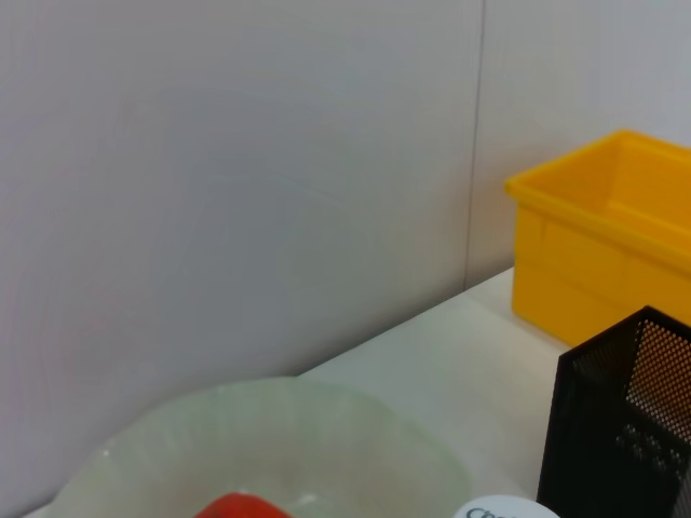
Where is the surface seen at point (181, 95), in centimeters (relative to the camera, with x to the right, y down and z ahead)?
(-8.2, -8.8, 34.9)

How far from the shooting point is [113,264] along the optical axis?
14.49 inches

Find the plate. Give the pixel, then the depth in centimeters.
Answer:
[271,433], 38.6 centimeters

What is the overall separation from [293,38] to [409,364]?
0.24 m

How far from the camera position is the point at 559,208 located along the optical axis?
42.8cm

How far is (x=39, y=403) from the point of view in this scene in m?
0.38

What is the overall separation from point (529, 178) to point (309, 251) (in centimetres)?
16.3

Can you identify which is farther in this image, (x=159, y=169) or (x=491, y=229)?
(x=491, y=229)

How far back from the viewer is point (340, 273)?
0.48 meters

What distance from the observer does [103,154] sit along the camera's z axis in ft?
1.11

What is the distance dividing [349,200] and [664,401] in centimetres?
22.7

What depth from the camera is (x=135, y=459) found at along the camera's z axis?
36.2cm

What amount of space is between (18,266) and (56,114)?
80mm

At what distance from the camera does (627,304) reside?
424 mm

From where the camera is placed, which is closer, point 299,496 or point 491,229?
point 299,496

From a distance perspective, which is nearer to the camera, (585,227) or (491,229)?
(585,227)

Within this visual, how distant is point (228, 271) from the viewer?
417 millimetres

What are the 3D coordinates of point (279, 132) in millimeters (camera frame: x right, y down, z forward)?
(-35, -78, 395)
